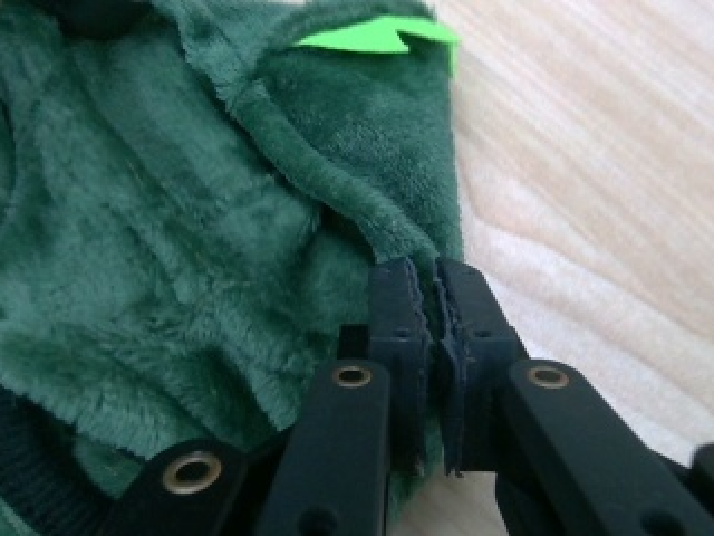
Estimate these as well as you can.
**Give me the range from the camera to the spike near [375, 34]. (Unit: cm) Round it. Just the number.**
10

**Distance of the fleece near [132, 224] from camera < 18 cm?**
Yes.

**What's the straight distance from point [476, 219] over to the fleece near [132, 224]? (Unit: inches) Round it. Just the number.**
3

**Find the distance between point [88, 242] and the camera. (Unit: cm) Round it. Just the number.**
9

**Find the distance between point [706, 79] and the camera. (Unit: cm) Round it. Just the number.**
13

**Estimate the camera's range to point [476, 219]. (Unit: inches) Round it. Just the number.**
5

